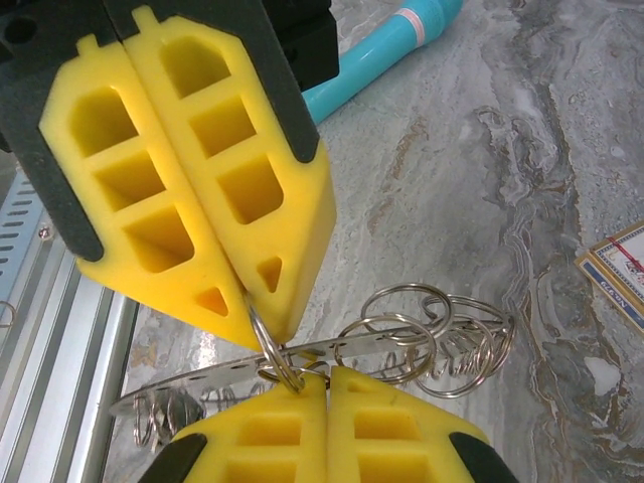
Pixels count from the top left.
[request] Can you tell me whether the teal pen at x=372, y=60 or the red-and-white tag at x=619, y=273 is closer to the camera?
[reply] That's the red-and-white tag.
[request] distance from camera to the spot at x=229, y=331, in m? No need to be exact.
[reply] The depth is 0.07 metres.
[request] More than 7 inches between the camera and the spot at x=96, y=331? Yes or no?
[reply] Yes
